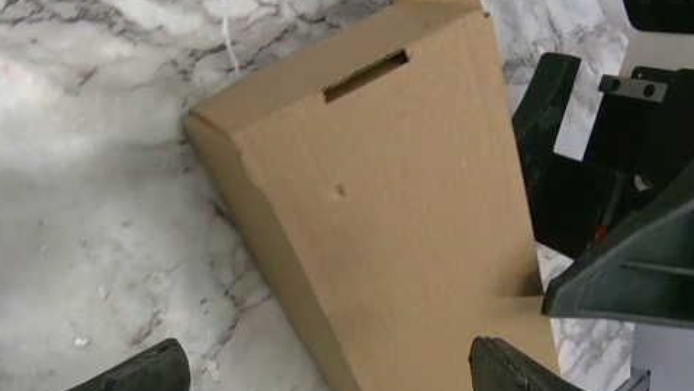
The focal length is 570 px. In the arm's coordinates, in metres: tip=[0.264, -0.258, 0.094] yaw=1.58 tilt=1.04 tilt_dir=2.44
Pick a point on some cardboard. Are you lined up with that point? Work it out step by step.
Cardboard: pixel (362, 162)
Going straight down, the gripper lands at: (162, 307)
Offset right in the image ≈ 0.035 m
Offset up in the image ≈ 0.050 m
Image right, in the arm's axes = (cos(yaw), sin(yaw)) = (cos(1.58), sin(1.58)) = (-0.009, 1.000)
Image up, in the arm's axes = (-sin(yaw), cos(yaw)) = (-1.000, -0.009)
Move = offset right × image right + offset up × image up = 0.035 × (-0.009, 1.000) + 0.050 × (-1.000, -0.009) = (-0.050, 0.035) m
New position = tip + move = (0.264, -0.258) + (-0.050, 0.035) = (0.214, -0.223) m
Distance to move = √((-0.050)² + 0.035²) = 0.061 m
Lined up (within 0.02 m)? 0.061 ≥ 0.02, so no
